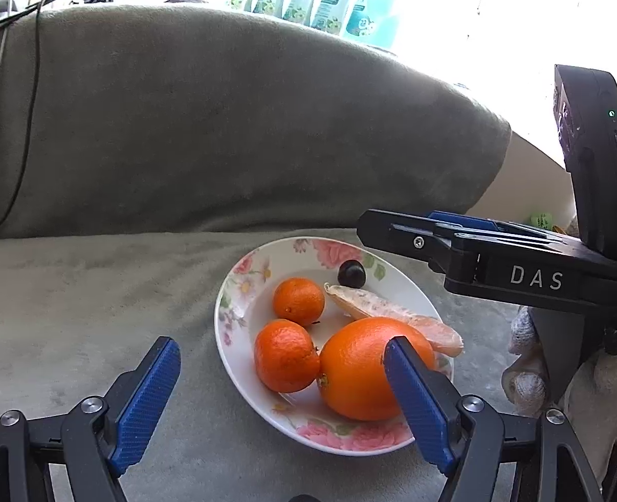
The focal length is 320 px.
How far is point column 452, row 314 away from the dark plum-like fruit located at column 350, row 272? 0.14 m
Point to a grey blanket, then give the depth in m. column 32, row 325, 0.15 m
